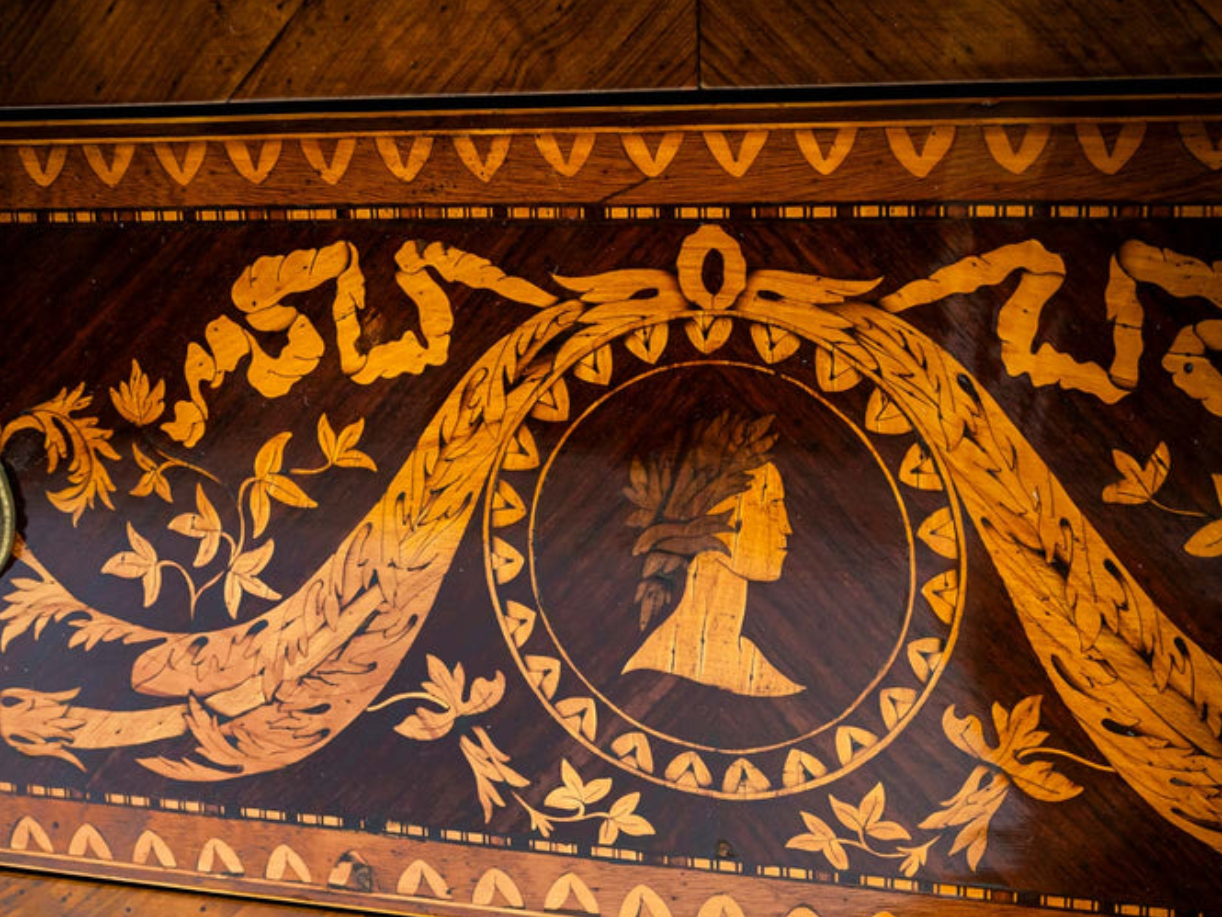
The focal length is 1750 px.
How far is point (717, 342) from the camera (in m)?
0.469
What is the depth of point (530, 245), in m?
0.478
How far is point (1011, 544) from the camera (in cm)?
45.7
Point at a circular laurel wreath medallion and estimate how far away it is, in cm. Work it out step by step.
Position in the image: (818, 605)
Opposite edges: (539, 399), (910, 719)
Span in the image = sqrt((910 - 539)**2 + (719 - 399)**2) = 490 px
Actual span ~ 13.2 cm
Distance from the camera = focal length * actual span / span in the image = 1750 * 13.2 / 490 = 47.1 cm
